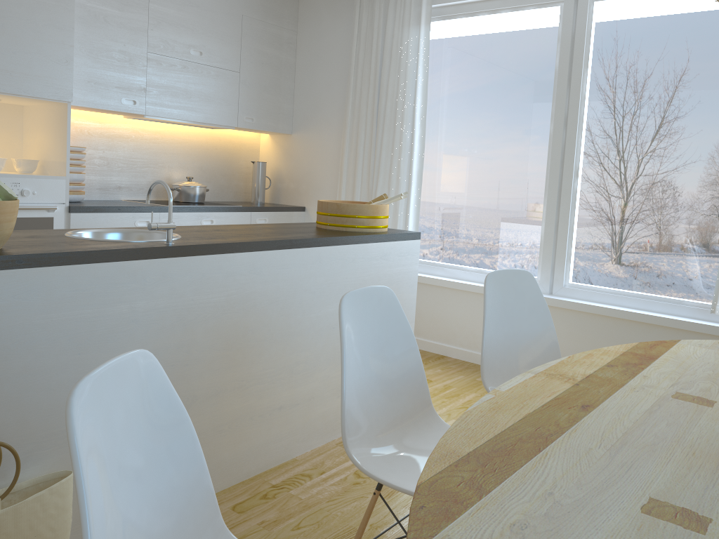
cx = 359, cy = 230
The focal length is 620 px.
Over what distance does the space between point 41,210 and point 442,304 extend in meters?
2.63

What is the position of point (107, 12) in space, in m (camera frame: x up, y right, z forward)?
(1.37, -1.58, 3.90)

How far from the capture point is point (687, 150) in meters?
3.51

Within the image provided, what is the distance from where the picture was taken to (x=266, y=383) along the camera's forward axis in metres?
2.49

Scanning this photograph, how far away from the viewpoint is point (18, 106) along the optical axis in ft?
12.8

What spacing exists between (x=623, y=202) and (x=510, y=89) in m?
1.05

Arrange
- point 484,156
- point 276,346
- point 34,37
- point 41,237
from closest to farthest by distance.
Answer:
point 41,237, point 276,346, point 34,37, point 484,156

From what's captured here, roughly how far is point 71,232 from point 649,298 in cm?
309

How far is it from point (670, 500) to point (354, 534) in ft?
4.52

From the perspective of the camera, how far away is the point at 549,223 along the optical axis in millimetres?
3974

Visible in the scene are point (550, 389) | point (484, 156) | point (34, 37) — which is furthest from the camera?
point (484, 156)

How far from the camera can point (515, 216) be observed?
163 inches

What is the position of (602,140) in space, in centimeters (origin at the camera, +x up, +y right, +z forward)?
(55, 148, 379)

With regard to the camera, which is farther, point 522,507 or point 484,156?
point 484,156

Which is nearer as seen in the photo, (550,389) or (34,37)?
(550,389)

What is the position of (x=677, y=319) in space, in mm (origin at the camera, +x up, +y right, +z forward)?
(-494, 1758, 3431)

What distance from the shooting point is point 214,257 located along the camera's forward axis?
7.29ft

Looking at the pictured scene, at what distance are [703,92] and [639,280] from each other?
112cm

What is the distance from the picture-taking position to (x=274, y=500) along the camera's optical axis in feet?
7.58

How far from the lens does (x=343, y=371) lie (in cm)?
164

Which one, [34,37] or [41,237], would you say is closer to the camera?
[41,237]

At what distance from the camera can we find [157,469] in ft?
3.52

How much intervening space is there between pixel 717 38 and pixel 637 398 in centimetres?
273
